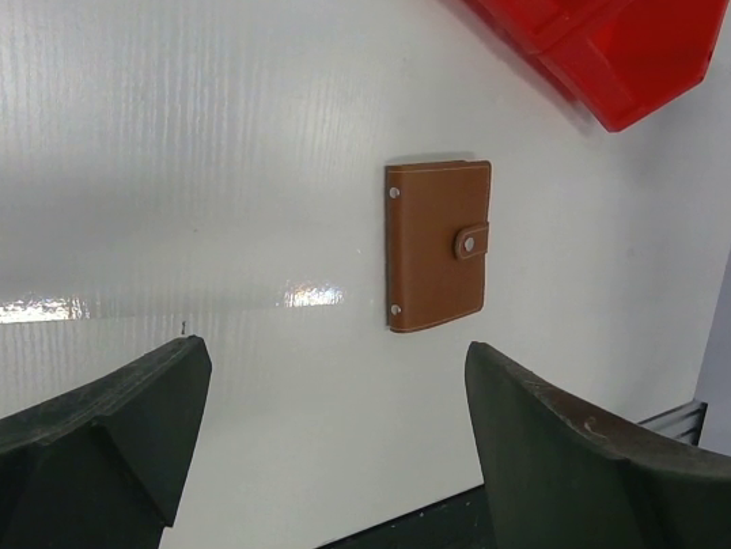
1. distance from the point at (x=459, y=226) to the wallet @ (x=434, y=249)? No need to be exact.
25 millimeters
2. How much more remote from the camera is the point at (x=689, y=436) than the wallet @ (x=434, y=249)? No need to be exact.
435 millimeters
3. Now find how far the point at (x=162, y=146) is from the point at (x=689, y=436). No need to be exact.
824 millimeters
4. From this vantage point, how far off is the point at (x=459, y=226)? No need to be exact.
348 millimeters
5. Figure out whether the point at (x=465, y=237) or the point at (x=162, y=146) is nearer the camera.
The point at (x=162, y=146)
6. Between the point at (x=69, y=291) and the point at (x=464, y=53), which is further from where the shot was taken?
The point at (x=464, y=53)
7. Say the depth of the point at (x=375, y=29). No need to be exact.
295 millimeters
